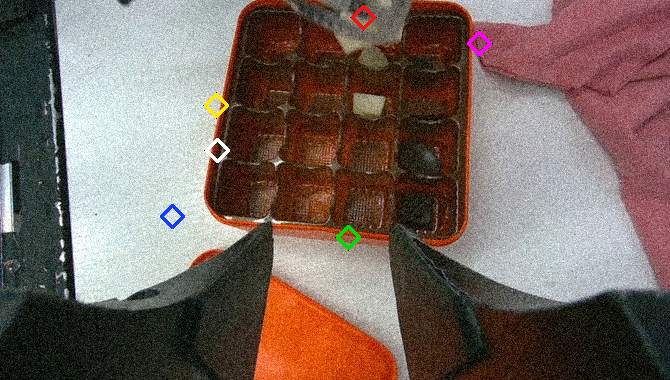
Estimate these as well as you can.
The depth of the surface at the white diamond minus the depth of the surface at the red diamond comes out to 0.078 m.
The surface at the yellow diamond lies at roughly 0.323 m from the camera.
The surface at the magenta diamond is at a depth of 0.300 m.
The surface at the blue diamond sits 0.303 m from the camera.
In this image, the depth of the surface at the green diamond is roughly 0.232 m.
